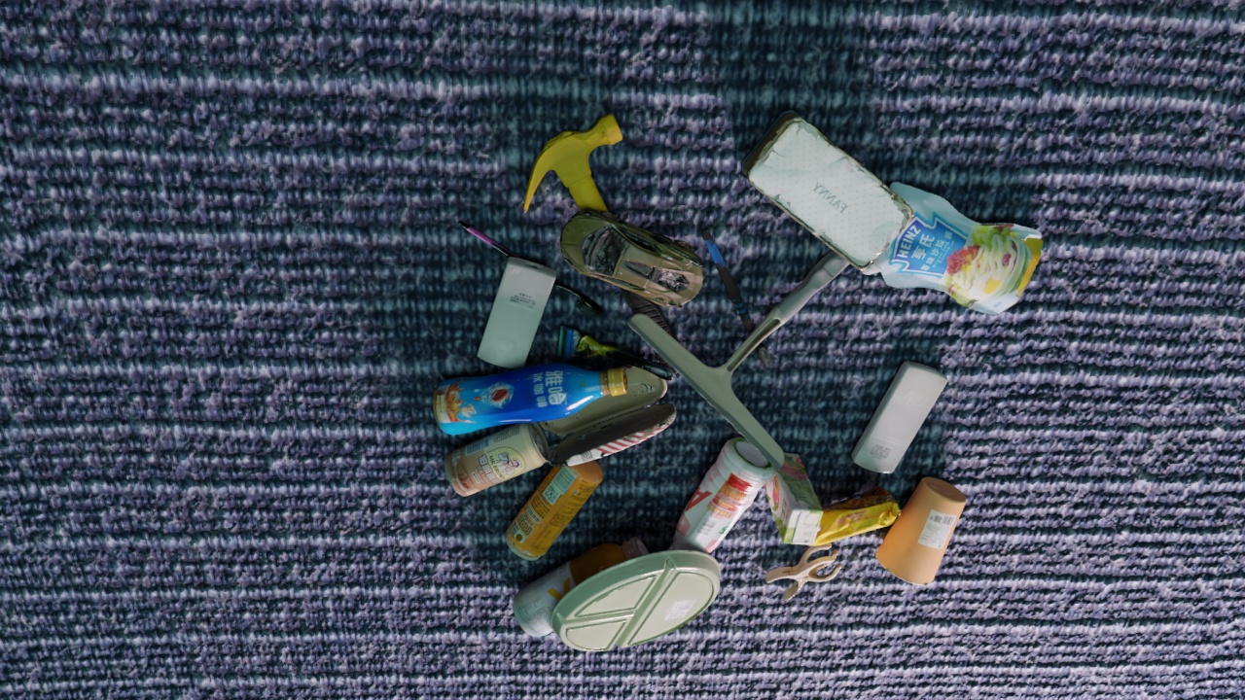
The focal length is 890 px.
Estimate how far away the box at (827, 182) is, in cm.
92.5
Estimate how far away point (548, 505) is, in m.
1.07
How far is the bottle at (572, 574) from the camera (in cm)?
115.5
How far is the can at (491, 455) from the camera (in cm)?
106.7
